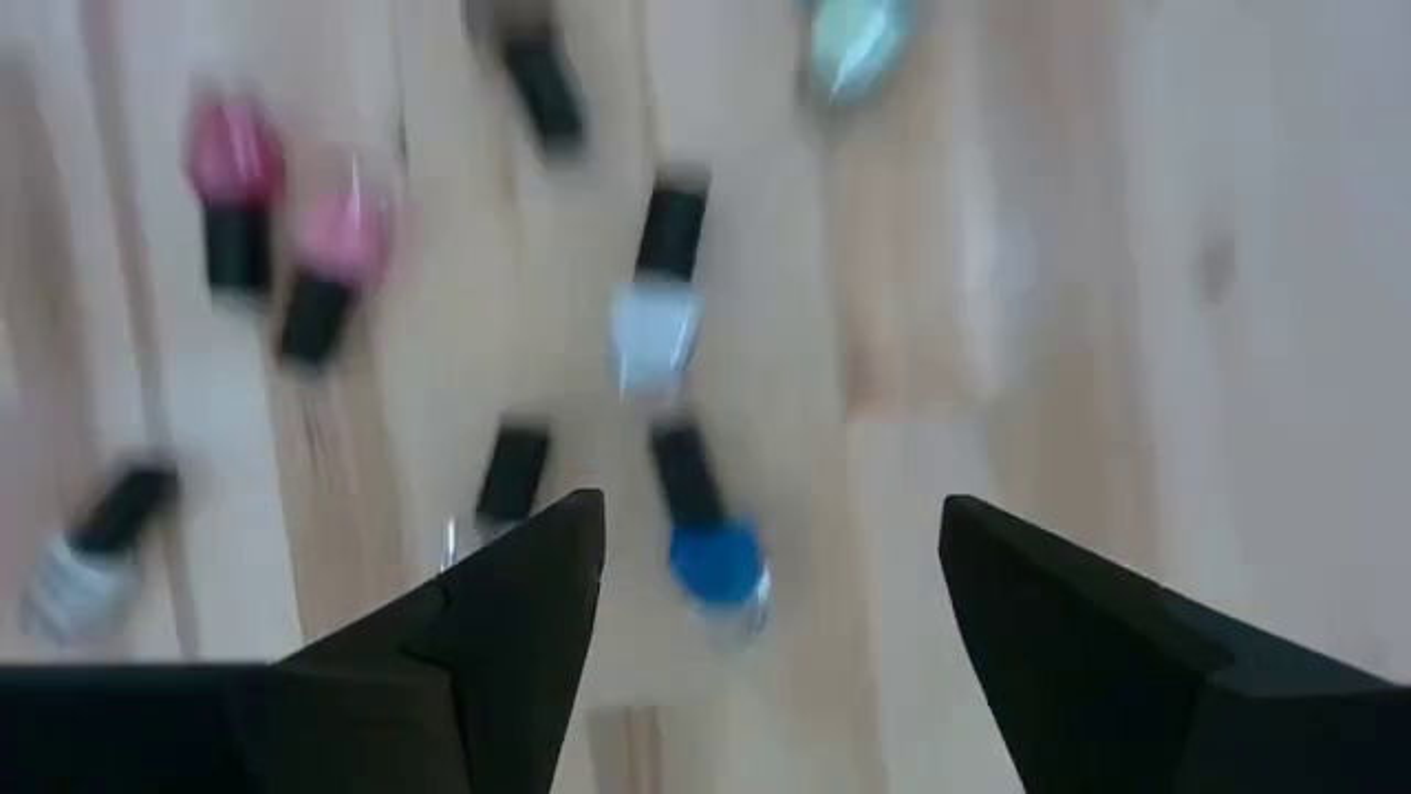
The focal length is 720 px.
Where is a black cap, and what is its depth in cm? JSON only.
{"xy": [139, 495], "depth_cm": 22.8}
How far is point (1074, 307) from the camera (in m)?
0.199
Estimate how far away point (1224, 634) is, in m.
0.064
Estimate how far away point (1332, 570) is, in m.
0.196
